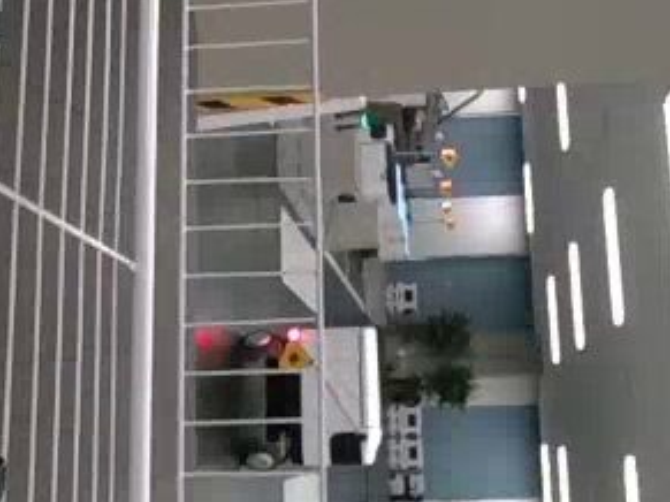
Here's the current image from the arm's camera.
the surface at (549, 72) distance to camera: 2.23 metres
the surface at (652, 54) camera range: 2.13 metres
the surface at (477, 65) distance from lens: 2.18 metres
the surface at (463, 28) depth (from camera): 2.00 metres
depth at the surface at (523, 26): 1.99 metres
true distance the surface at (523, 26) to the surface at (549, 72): 0.27 metres
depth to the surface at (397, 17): 1.94 metres
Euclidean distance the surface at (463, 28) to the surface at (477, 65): 0.19 metres
